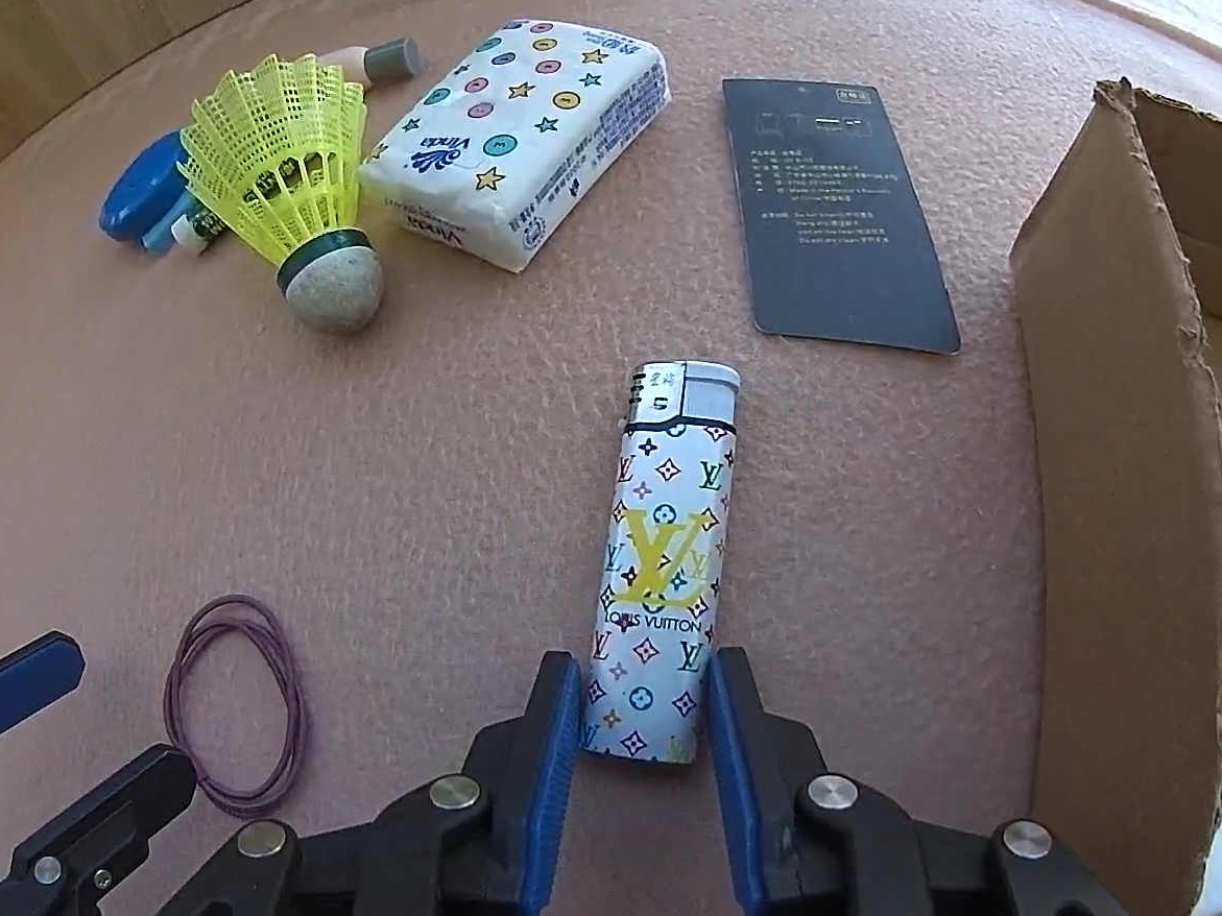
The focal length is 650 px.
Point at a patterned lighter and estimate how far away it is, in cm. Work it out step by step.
Location: (666, 554)
Opposite edges: (634, 761), (689, 360)
Size in pixels = sqrt((689 - 634)^2 + (761 - 360)^2) = 405 px
Actual size ≈ 7.9 cm
Distance from the camera = focal length * actual size / size in pixels = 650 * 7.9 / 405 = 12.7 cm
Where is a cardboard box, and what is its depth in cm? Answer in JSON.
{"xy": [1130, 450], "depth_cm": 8.5}
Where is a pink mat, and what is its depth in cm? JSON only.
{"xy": [452, 450], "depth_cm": 14.4}
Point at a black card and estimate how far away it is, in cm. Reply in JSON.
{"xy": [838, 215], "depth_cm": 14.9}
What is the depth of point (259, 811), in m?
0.127
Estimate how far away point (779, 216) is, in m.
0.151
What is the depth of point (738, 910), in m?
0.113
